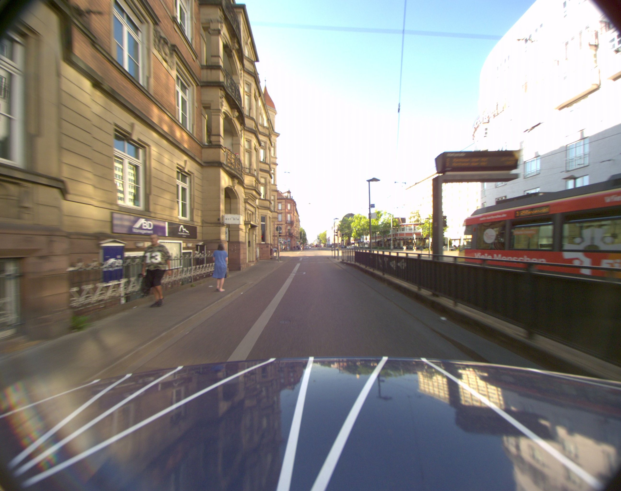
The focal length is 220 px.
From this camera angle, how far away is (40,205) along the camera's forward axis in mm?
3474

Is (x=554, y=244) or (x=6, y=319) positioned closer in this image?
(x=6, y=319)

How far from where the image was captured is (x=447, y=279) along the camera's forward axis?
14.3 feet

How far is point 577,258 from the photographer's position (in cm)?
659

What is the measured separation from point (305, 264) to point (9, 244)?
16304 millimetres

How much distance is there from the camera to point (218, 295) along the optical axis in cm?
704

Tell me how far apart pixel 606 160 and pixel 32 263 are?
90.3 feet

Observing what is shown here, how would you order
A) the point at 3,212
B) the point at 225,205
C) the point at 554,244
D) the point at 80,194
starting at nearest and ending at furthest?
the point at 3,212 < the point at 80,194 < the point at 554,244 < the point at 225,205

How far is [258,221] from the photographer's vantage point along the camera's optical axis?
22.0 m

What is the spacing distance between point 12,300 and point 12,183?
5.56ft

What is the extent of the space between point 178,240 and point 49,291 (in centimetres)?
557

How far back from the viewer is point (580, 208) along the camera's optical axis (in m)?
6.56

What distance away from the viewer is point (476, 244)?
10756 mm

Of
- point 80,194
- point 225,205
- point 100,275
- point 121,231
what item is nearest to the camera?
point 100,275

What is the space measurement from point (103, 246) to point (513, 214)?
13780mm

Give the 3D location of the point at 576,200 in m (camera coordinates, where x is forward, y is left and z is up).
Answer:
(6.77, -8.21, 1.48)

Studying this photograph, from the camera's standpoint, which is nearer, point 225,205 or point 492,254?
point 492,254

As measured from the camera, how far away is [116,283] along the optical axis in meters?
5.72

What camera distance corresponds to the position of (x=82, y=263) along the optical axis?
4913mm

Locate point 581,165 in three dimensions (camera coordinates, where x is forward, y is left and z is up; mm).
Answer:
(16225, -20078, 6153)

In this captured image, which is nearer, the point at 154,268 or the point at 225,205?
the point at 154,268

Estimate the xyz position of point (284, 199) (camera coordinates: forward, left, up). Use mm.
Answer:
(69231, 8523, 15496)

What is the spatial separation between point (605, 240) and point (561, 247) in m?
1.06
